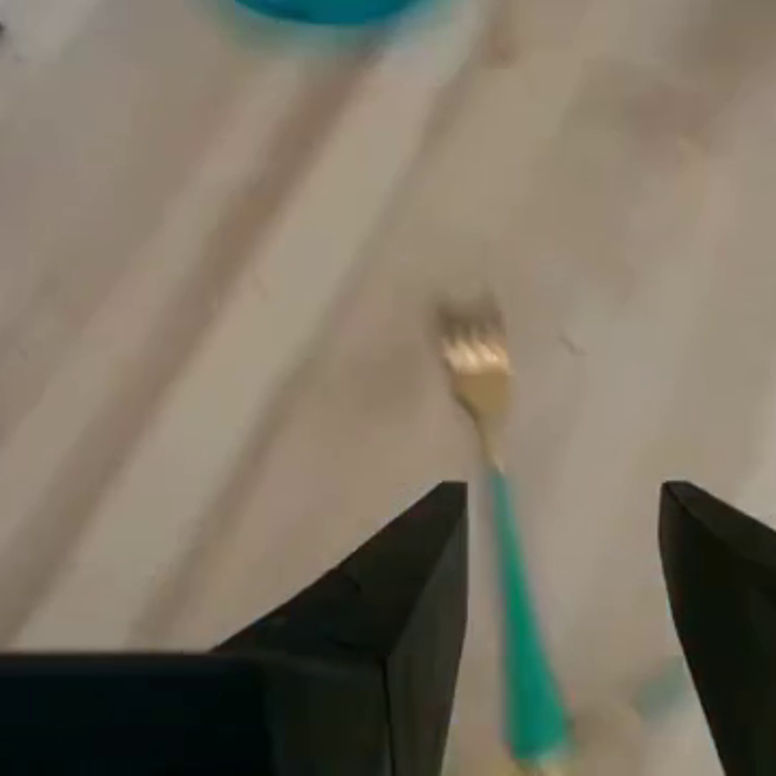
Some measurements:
So in this frame, is the gripper off to the right or the left of the fork near x=473, y=322? -> right
For reaching the fork near x=473, y=322, does the teal handle near x=533, y=725 go up or down in the picture? -> up
Along the gripper's pointing axis, does a displacement of 40 centimeters leave the fingertips short of the plane level with the fork near x=473, y=322? Return a boolean. -> false
